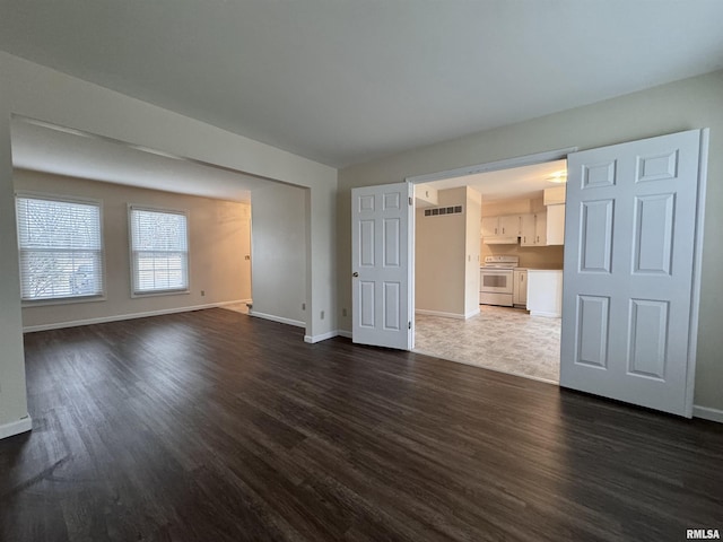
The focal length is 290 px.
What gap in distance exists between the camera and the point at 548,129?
2.77 metres

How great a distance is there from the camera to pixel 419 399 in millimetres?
2537

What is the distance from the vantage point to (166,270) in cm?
625

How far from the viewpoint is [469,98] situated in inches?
98.4

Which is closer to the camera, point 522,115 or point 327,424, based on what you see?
point 327,424

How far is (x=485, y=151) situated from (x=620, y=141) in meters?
1.12

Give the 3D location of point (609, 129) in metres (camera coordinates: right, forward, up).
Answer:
(2.15, 2.50, 1.23)

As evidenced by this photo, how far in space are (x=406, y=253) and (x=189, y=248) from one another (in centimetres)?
533

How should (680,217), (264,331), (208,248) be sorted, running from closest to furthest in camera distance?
(680,217) < (264,331) < (208,248)

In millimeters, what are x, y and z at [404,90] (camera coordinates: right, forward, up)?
(359, 2385, 1487)

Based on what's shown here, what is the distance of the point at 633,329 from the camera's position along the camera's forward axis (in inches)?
93.2

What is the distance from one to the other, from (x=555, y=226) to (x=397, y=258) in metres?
4.35

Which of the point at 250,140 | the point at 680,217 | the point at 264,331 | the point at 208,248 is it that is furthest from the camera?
the point at 208,248

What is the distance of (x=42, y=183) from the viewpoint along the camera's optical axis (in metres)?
4.70

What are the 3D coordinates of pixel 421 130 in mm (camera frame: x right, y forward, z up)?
(658, 3145, 1530)

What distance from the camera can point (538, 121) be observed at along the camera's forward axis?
2.82 meters

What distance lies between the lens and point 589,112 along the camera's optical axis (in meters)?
2.58

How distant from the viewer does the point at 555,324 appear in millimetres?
5199

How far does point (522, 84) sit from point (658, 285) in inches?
74.9

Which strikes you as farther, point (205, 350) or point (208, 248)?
point (208, 248)

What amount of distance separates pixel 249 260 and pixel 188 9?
6507mm

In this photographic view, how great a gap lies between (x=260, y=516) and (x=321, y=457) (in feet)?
1.56

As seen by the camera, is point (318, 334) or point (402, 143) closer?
point (402, 143)
